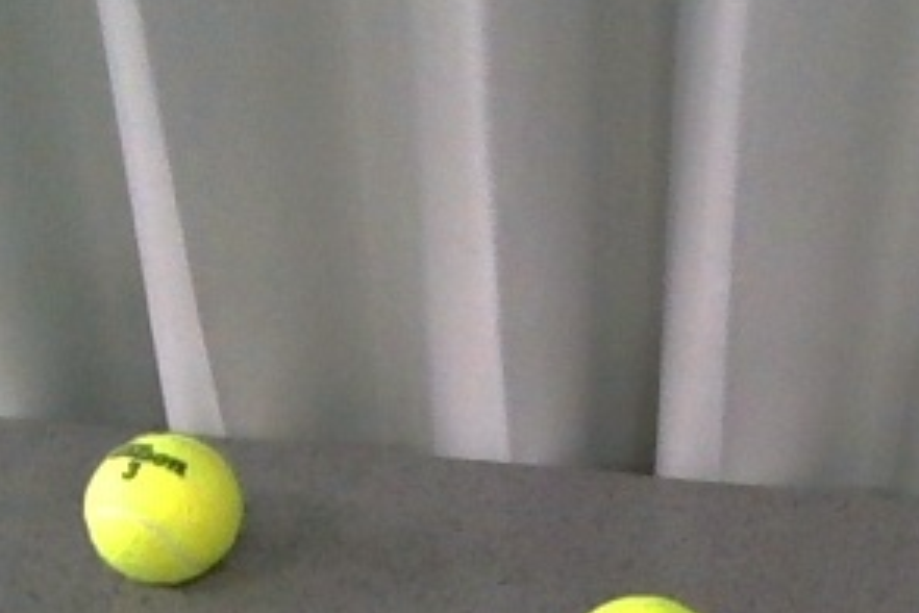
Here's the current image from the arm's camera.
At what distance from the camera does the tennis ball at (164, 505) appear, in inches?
~21.7 in
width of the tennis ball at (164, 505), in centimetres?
~6.8 cm
